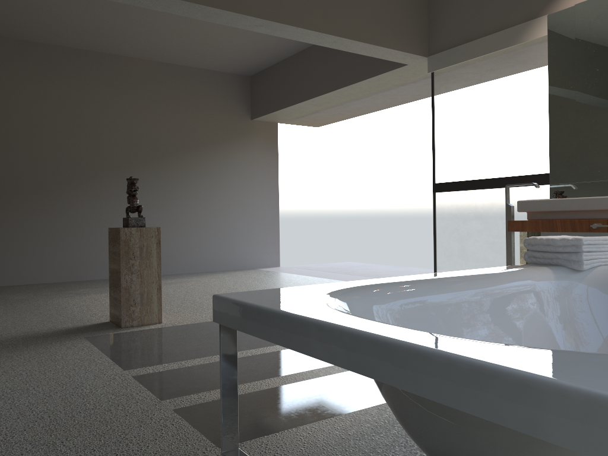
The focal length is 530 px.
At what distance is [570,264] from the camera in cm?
233

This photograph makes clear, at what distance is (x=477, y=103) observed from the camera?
7425mm

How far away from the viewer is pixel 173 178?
7502mm

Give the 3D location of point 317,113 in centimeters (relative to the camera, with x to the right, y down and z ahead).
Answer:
(21, -161, 777)

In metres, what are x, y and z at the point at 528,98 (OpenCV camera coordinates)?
(2.92, -1.61, 6.84)

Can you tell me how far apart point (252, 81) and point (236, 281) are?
3.37m

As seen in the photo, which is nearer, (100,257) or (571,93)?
(571,93)

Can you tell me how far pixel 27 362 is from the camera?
2.78 m

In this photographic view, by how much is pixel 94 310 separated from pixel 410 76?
4032 millimetres

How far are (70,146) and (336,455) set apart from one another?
6216 mm

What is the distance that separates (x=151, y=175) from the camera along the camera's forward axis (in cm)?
733

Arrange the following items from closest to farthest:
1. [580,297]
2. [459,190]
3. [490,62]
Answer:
1. [580,297]
2. [459,190]
3. [490,62]

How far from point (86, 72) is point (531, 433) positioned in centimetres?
725

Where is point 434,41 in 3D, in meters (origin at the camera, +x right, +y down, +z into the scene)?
(1.27, -1.76, 5.10)

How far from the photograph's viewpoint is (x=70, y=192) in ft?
22.1

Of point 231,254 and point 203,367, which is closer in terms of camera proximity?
point 203,367

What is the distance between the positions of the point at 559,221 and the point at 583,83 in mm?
1112

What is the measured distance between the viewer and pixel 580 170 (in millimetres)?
3909

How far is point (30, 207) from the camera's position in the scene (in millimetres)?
6481

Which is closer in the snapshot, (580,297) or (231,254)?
(580,297)

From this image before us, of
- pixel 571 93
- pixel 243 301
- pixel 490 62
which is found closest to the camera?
pixel 243 301

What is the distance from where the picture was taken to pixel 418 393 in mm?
898

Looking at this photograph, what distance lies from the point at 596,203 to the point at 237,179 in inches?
217
